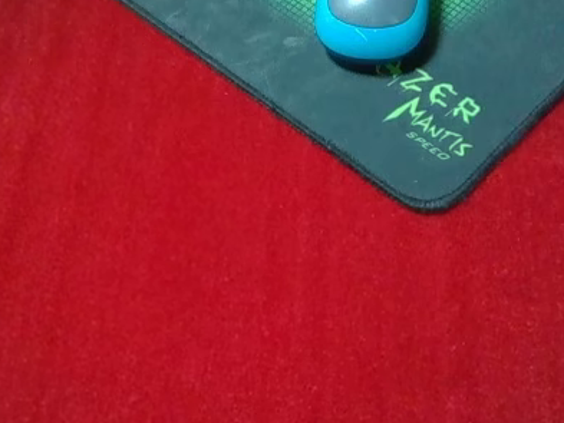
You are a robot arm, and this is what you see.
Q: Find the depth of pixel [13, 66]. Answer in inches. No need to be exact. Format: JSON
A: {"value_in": 18}
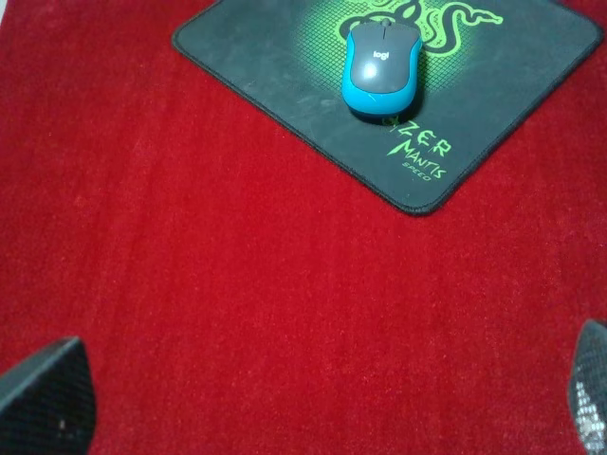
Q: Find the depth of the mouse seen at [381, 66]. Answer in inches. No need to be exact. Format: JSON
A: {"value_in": 16}
